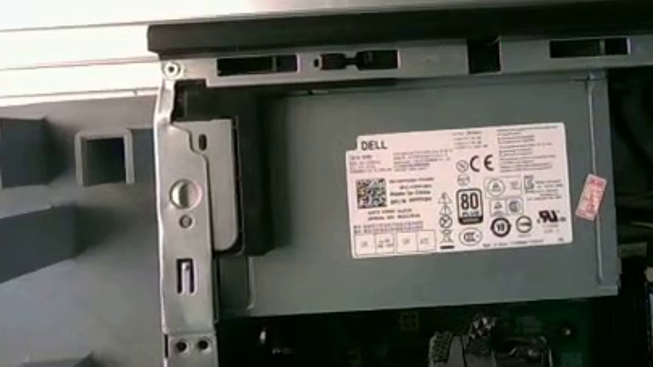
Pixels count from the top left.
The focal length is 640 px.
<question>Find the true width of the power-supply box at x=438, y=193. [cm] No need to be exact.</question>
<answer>8 cm</answer>
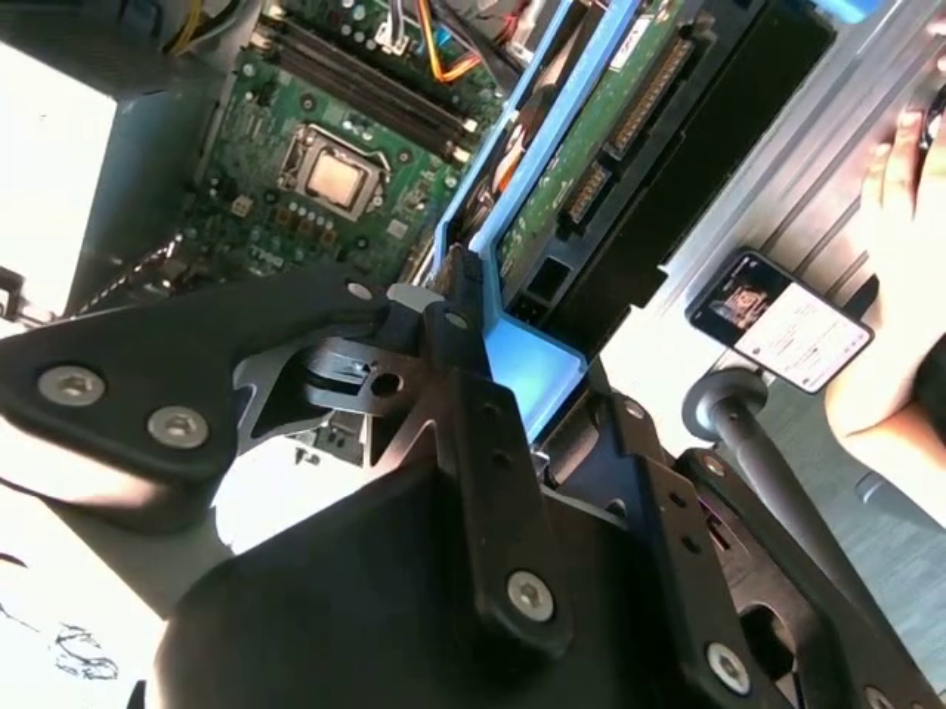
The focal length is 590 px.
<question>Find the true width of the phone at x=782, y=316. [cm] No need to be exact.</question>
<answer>8 cm</answer>
